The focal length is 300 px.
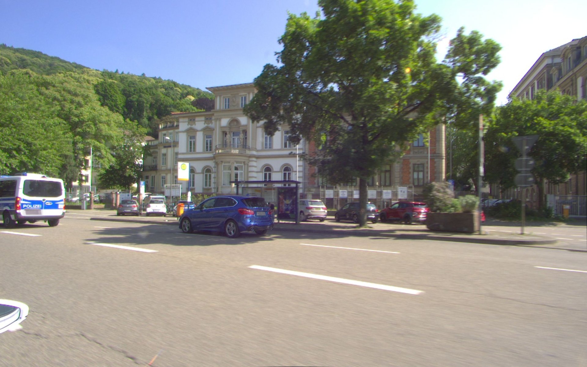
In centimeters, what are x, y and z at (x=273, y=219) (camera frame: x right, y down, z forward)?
(-77, 111, 1135)

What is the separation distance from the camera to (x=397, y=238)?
37.3 ft

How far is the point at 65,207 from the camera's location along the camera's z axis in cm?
1482

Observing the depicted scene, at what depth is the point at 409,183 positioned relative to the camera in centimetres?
3179

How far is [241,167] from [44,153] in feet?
67.7

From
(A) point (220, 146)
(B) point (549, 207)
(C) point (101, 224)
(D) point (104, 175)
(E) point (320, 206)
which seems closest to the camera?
(C) point (101, 224)

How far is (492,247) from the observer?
29.7 feet

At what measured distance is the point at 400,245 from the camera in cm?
951

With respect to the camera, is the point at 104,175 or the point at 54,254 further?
the point at 104,175

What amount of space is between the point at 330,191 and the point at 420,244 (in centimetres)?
1873

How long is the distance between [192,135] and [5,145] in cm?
1827

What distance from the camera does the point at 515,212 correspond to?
2467cm

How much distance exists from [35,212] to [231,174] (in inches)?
858

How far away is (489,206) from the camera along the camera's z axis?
28.3 meters

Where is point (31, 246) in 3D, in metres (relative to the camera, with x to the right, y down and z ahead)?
(-7.28, 1.54, 8.34)

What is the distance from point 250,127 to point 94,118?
29.5 meters

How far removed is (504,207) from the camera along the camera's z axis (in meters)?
26.2

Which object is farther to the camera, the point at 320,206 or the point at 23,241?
the point at 320,206

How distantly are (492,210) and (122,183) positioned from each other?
6468 centimetres

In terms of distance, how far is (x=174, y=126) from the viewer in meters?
58.4

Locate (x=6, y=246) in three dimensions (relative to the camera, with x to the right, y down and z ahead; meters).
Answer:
(-7.95, 1.54, 8.29)

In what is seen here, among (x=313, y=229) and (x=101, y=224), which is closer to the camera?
(x=313, y=229)

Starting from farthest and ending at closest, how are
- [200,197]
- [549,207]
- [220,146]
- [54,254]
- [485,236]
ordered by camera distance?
[220,146] → [200,197] → [549,207] → [485,236] → [54,254]
